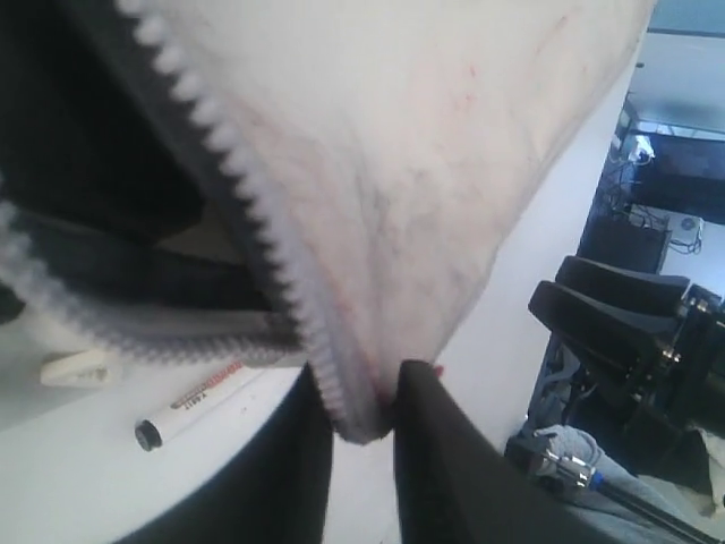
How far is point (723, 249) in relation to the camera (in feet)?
10.838

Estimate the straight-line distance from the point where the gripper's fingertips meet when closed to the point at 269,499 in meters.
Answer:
0.052

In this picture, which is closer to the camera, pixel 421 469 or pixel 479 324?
pixel 421 469

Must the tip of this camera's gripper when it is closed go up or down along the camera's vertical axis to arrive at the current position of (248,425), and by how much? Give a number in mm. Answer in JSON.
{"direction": "down", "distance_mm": 67}

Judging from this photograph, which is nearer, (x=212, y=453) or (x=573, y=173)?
(x=212, y=453)

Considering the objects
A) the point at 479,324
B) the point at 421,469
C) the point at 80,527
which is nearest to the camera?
the point at 421,469

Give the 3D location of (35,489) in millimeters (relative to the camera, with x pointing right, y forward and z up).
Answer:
(-128, 222, -95)

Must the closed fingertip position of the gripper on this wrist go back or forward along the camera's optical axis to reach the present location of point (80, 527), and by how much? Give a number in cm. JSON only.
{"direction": "forward", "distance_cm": 12.2}

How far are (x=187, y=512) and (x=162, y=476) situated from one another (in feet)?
0.770

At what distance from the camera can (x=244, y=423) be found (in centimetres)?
30.8

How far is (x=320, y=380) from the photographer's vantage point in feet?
0.327

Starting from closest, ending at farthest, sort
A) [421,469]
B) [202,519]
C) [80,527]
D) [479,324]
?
[202,519] → [421,469] → [80,527] → [479,324]

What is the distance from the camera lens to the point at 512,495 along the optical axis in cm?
7.1

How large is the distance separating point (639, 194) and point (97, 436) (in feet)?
10.520

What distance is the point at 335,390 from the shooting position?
100mm

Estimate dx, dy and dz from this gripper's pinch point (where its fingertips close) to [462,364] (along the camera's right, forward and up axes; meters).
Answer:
(0.094, 0.402, -0.077)

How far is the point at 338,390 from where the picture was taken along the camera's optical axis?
100 millimetres

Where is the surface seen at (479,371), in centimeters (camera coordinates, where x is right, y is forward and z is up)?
(11.9, 55.9, -12.4)

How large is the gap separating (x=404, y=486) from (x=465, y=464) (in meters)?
0.028

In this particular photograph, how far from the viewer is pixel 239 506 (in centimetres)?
6.6

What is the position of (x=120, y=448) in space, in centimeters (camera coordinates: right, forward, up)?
(-10.6, 24.8, -8.8)

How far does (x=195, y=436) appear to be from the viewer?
283mm

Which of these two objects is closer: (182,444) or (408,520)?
(408,520)

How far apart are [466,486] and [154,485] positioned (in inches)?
9.50

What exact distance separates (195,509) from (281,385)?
268 mm

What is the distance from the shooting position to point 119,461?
0.250 m
